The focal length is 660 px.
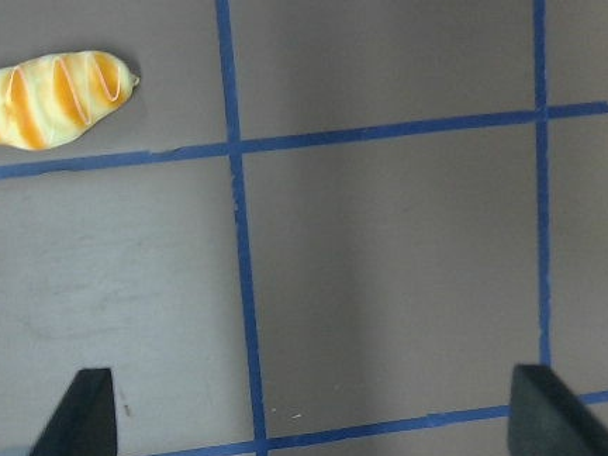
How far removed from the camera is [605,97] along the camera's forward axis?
20.81 inches

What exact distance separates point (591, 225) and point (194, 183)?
1.044 ft

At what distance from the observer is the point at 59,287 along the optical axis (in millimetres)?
489

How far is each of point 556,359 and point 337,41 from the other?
315 millimetres

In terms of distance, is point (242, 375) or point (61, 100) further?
point (242, 375)

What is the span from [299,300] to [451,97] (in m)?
0.195

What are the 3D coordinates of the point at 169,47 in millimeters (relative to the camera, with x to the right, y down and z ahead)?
(-98, -132, 474)

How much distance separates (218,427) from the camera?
20.62 inches

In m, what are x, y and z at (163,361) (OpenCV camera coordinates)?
(-0.109, 0.104, 0.509)

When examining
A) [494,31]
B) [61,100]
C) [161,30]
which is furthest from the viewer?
[494,31]

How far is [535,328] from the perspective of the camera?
0.549 metres

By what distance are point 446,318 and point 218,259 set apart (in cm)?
18.9

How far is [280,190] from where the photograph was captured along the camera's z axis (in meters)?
0.502

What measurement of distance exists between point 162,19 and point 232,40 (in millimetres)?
53

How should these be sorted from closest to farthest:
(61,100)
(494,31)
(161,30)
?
(61,100) → (161,30) → (494,31)

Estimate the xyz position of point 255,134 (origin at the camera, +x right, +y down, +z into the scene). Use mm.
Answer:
(-37, -70, 493)

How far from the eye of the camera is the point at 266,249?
1.666ft

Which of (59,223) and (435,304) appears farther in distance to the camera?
(435,304)

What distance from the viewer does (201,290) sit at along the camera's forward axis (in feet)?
1.657

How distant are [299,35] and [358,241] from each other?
162 millimetres

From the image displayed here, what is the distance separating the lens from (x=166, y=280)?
1.640 feet

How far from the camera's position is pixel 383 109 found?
1.654ft
